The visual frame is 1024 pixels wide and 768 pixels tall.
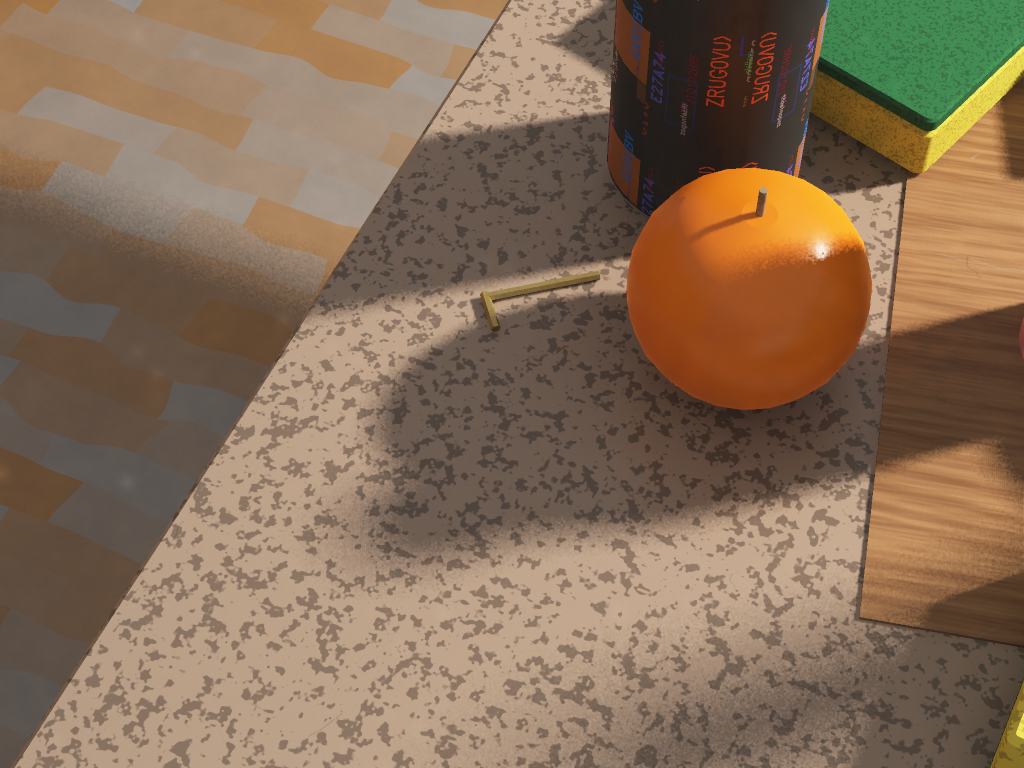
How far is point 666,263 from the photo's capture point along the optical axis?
0.56m

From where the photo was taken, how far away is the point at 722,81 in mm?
577

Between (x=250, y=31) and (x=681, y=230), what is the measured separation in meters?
1.27

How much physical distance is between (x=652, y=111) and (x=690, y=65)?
0.03 metres

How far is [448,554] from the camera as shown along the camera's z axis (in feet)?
1.85

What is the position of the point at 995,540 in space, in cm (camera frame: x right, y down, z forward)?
(14.4, 4.7, 56.4)

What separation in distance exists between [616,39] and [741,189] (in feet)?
0.24

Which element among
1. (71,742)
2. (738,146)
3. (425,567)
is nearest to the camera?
(71,742)

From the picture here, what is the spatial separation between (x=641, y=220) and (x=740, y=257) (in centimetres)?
10.1

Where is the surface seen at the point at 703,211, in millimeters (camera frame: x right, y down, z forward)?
(56, -51, 556)

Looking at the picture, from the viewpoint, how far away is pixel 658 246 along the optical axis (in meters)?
0.56

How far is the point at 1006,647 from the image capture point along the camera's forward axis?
544mm

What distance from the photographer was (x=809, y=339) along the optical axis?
549 mm

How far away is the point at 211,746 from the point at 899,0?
13.77 inches

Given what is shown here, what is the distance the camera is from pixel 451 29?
1765 mm

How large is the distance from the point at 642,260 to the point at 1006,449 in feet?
0.42

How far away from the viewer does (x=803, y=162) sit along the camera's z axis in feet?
2.16

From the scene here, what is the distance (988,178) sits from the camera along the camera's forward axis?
0.65 meters

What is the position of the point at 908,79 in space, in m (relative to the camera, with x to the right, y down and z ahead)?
(0.134, -0.103, 0.641)

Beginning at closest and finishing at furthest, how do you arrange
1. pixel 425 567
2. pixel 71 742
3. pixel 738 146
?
pixel 71 742
pixel 425 567
pixel 738 146

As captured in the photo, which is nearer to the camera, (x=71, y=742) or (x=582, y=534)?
(x=71, y=742)
